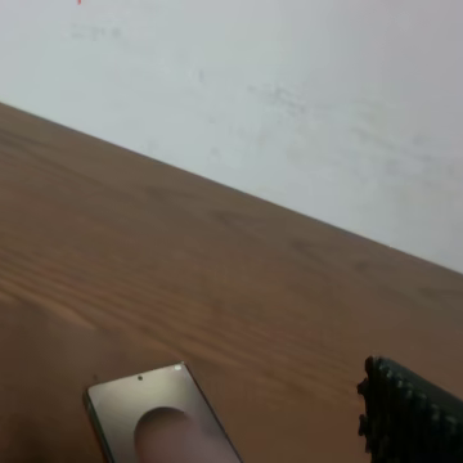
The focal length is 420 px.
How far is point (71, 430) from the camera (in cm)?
24.4
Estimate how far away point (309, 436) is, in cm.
30.1
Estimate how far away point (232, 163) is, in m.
0.609
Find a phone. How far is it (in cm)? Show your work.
Pixel: (153, 418)
Endpoints: (99, 441), (213, 412)
Size in the image = sqrt((213 - 99)^2 + (441 - 412)^2) = 118 px
True size ≈ 7.5 cm
Distance from the camera = focal length * true size / size in the image = 420 * 7.5 / 118 = 26.7 cm
